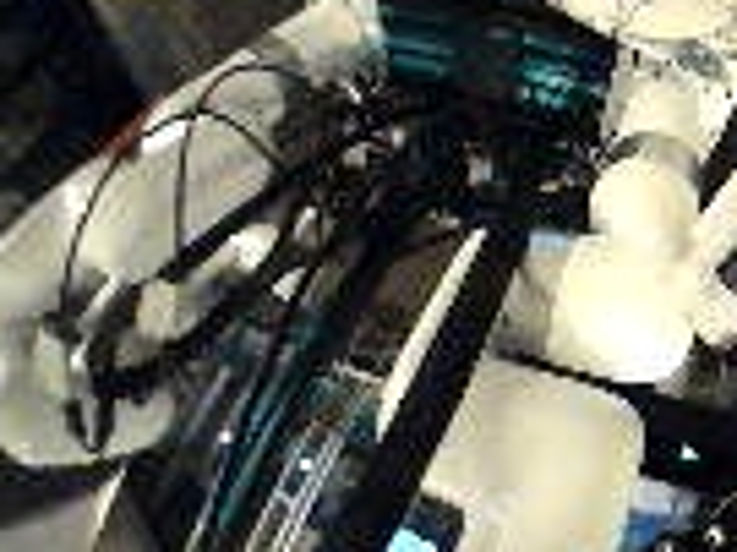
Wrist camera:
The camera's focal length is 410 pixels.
Depth to the point at <657, 161>, please.
=> approximately 10.4 in
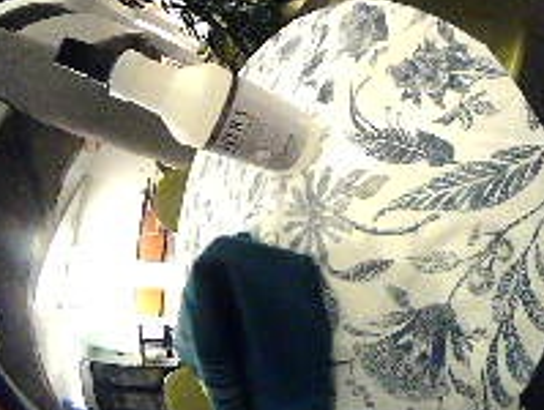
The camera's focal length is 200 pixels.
Depth to the point at <184, 148>, please.
=> approximately 65.4 in
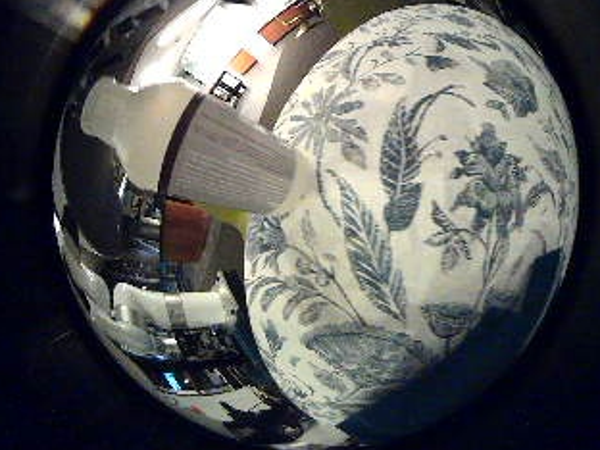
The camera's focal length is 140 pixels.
Depth to the point at <416, 102>, please.
=> approximately 2.6 in
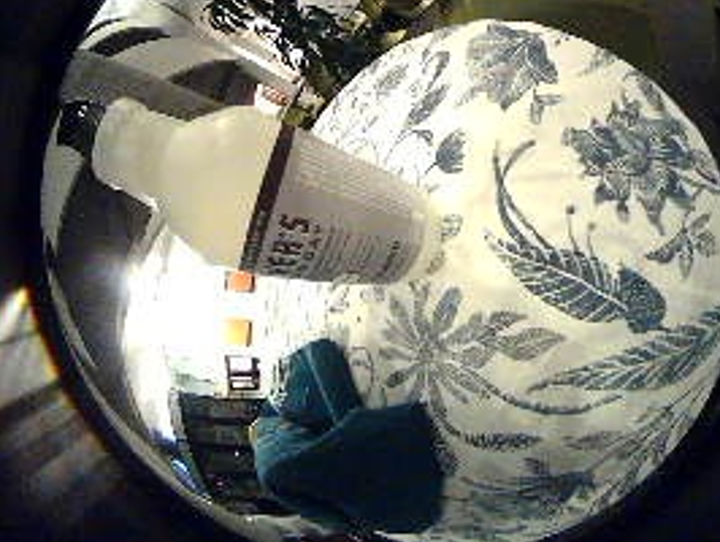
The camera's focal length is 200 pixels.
Depth to the point at <399, 31>, please.
=> approximately 55.1 in
